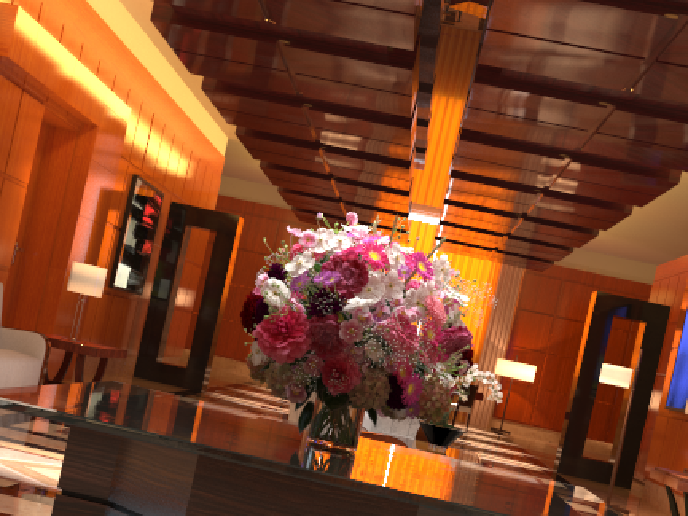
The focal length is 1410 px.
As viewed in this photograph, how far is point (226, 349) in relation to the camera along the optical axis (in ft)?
102

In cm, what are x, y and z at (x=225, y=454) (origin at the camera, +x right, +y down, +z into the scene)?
(-26, 43, 308)

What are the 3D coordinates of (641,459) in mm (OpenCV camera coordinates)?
(4473, 3056, 21629)

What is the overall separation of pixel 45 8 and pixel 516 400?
19860mm

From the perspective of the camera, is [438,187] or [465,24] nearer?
[465,24]

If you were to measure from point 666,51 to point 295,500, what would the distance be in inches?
259

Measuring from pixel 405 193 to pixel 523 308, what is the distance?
37.2 feet

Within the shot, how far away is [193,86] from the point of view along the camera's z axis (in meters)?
20.0

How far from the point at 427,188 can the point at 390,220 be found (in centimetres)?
218

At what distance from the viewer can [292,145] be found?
56.4 feet

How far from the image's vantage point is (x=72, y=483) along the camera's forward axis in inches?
143

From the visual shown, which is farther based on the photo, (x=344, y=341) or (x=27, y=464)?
(x=27, y=464)

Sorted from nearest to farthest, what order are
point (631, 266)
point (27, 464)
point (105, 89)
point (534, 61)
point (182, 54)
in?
point (27, 464)
point (534, 61)
point (182, 54)
point (105, 89)
point (631, 266)

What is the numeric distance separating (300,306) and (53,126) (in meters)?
11.5

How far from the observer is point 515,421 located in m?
30.6

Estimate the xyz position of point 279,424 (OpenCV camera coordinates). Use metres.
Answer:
(-0.20, 0.52, 4.37)

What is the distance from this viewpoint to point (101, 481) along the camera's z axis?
11.9ft

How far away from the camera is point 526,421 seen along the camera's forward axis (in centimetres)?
3058

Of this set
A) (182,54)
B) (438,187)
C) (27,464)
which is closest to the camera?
(27,464)

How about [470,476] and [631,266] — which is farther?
[631,266]

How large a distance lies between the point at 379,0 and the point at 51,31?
15.1 ft

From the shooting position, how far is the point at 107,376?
1807cm

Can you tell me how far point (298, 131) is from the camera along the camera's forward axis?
15.9 metres
